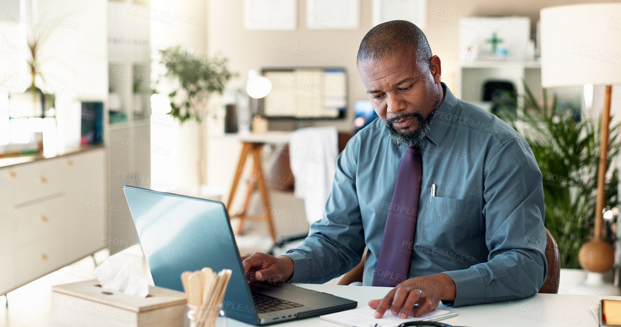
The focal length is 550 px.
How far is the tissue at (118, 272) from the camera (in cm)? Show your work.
Edges: (94, 274), (144, 274)
Physical size ≈ 8.0 cm
Size in pixels = 144 − 94 = 50 px
Depth = focal length × physical size ÷ size in pixels = 550 × 8.0 ÷ 50 = 88.0 cm
